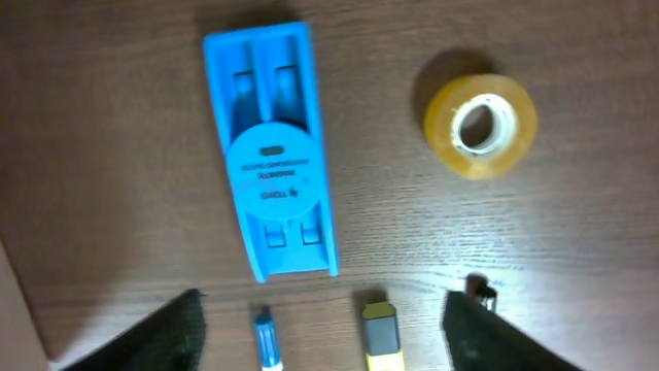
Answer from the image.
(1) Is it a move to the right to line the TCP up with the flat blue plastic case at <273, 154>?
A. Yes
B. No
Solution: B.
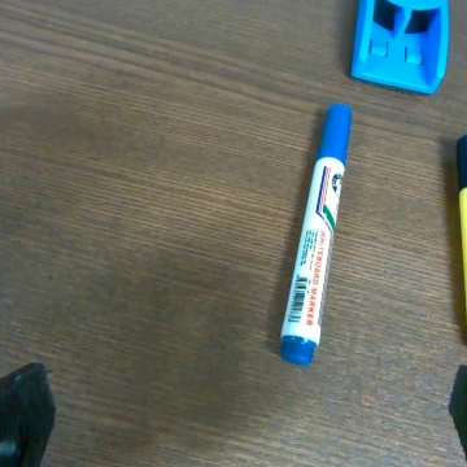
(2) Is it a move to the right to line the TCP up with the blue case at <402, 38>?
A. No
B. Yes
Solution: B.
